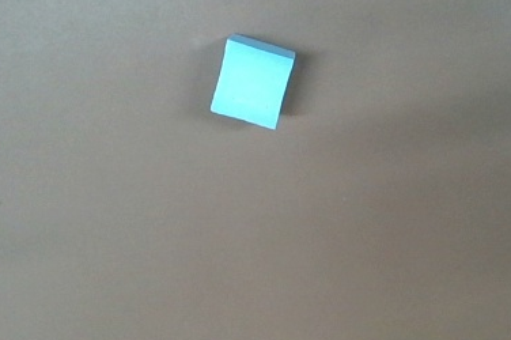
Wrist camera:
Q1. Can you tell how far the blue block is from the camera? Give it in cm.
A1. The camera is 43.6 cm from the blue block.

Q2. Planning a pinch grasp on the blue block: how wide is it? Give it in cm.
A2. I'd say 5.5 cm.

